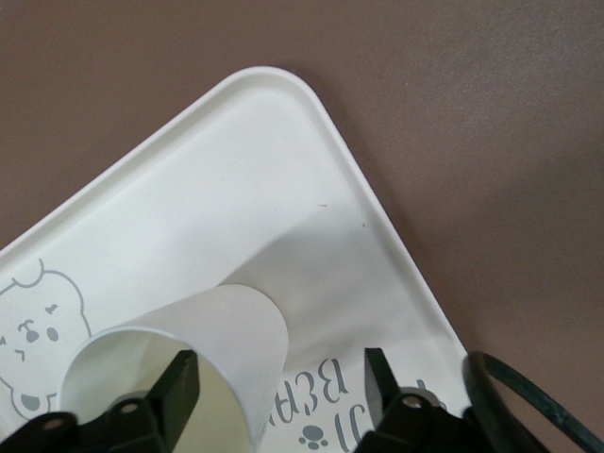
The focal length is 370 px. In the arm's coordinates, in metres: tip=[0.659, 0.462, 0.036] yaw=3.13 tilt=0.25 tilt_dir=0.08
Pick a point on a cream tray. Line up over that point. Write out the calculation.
Cream tray: at (284, 160)
Going straight down, the gripper lands at: (280, 360)
Error right in the image ≈ -0.005 m
Error up in the image ≈ 0.090 m
Image right, in the arm's axes = (cos(yaw), sin(yaw)) = (cos(3.13), sin(3.13)) = (-1.000, 0.012)
Image up, in the arm's axes = (-sin(yaw), cos(yaw)) = (-0.012, -1.000)
Move = error right · image right + error up · image up = -0.005 · (-1.000, 0.012) + 0.090 · (-0.012, -1.000) = (0.004, -0.090) m
Goal = tip + move = (0.659, 0.462) + (0.004, -0.090) = (0.663, 0.372) m
Length of the move = √(0.004² + (-0.090)²) = 0.090 m
Lined up to begin with (within 0.02 m)? 0.090 ≥ 0.02, so no
